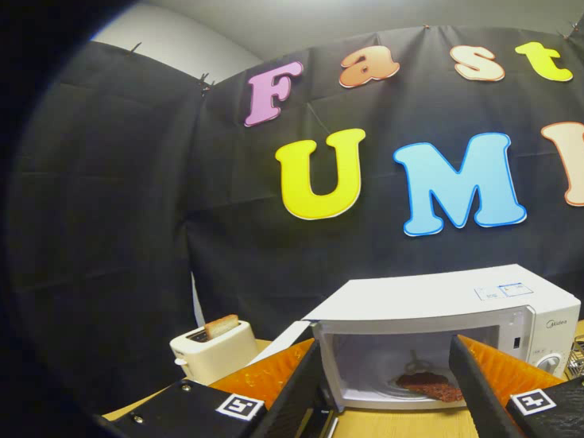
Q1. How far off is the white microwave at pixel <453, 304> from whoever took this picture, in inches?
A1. 10.6 inches from the camera.

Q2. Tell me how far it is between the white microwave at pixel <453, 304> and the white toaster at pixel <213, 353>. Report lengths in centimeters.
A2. approx 47.0 centimeters

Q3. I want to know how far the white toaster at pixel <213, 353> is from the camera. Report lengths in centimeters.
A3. 46.2 centimeters, roughly.

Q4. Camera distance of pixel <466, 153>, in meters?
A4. That's 0.569 meters.

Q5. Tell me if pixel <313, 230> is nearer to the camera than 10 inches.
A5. no

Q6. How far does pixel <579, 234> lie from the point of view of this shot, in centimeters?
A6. 34.8 centimeters.

